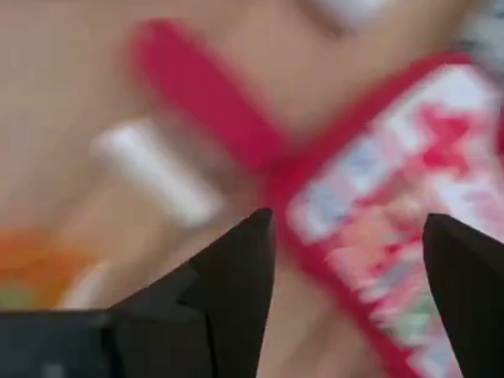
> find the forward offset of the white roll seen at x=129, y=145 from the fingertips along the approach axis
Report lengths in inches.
The white roll seen at x=129, y=145 is 6.1 in ahead.
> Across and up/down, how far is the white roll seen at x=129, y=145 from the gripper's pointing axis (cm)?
You'd move 13.0 cm left and 2.8 cm down.
